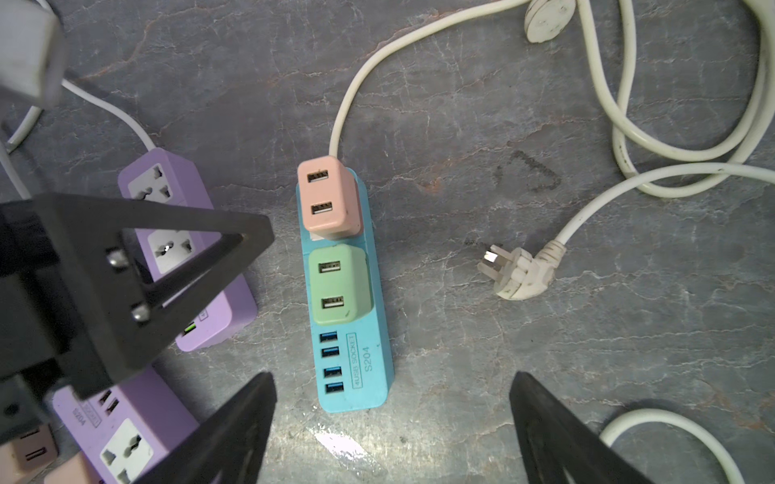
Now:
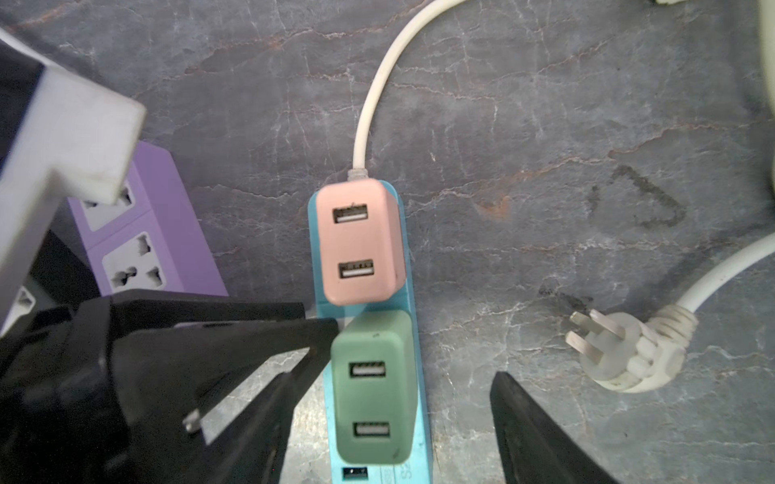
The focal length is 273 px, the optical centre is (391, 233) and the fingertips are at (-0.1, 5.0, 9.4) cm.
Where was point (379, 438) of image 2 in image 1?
[337, 307]
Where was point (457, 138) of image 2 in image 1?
[402, 140]
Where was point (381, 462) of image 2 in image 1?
[339, 319]
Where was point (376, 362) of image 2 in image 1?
[335, 262]
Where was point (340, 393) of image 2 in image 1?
[313, 282]
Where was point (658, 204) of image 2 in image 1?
[543, 175]
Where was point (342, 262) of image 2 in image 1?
[313, 205]
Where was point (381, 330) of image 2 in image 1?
[338, 243]
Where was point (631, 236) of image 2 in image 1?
[525, 199]
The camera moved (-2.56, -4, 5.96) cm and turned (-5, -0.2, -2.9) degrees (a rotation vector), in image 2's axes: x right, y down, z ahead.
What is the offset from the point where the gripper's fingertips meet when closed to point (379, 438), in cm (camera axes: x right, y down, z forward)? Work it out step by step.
In image 1: (337, 307)
Lens distortion: small
Without the rotation = (337, 307) rotated by (5, 0.2, 2.9) degrees = (336, 279)
Disparity in y = 279 - 438 = -159 px
Pixels from centre = 279 - 233 = 46 px
Depth = (focal length * move down - pixels from centre * move ahead) / disparity = (273 * (-4) - 46 * 5.96) / (-159) = (-1092 - 274.16) / (-159) = -1366.16 / (-159) = 8.6 cm
Right of the camera ~ -0.4 cm
Down from the camera ~ 6.0 cm
From the fingertips = (right, down, depth) - fingertips = (-0.4, 6.0, 8.6) - (-0.1, 5.0, 9.4) = (-0.3, 1.0, -0.8) cm
If I closed now, would that point be between the fingertips? yes
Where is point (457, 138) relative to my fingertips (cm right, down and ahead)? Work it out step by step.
In image 1: (402, 140)
Lens distortion: small
Without the rotation = (402, 140) rotated by (5, 0.2, 2.9) degrees = (409, 113)
Disparity in x = 409 - 457 = -48 px
Pixels from centre = 409 - 391 = 18 px
Depth = (focal length * move right - pixels from centre * move ahead) / disparity = (273 * (-2.56) - 18 * 5.96) / (-48) = (-698.88 - 107.28) / (-48) = -806.16 / (-48) = 16.8 cm
Right of the camera ~ 4.1 cm
Down from the camera ~ -5.4 cm
From the fingertips = (right, down, depth) - fingertips = (4.1, -5.4, 16.8) - (-0.1, 5.0, 9.4) = (4.2, -10.4, 7.4) cm
If I closed now, would that point be between the fingertips? no
